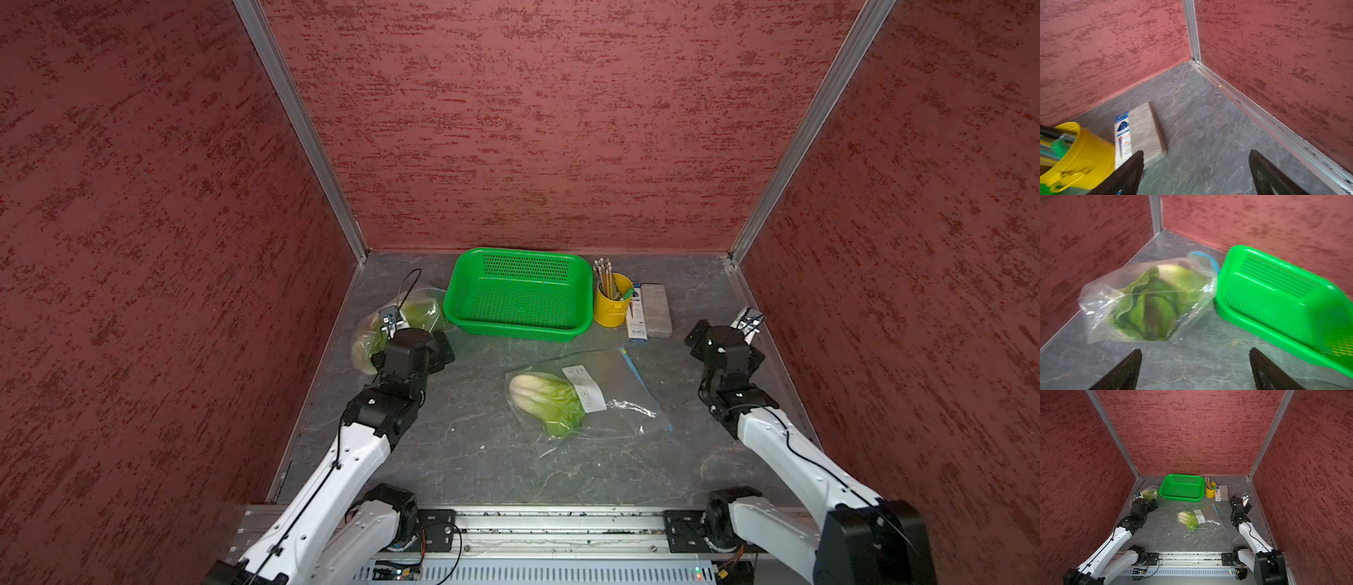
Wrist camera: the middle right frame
Aligning the TCP with the green basket at x=1276, y=296 requires a shift to the right.
Pointing the fingers straight at the corner zipper bag at x=1095, y=296 calls for a shift of 10.7 cm left and 3.0 cm up.
Projected onto the approach axis, the distance from the fingertips to the corner zipper bag at x=1095, y=296 comes to 4.1 cm.
The fingertips would draw even with the green basket at x=1276, y=296 after a forward move of 28.9 cm.
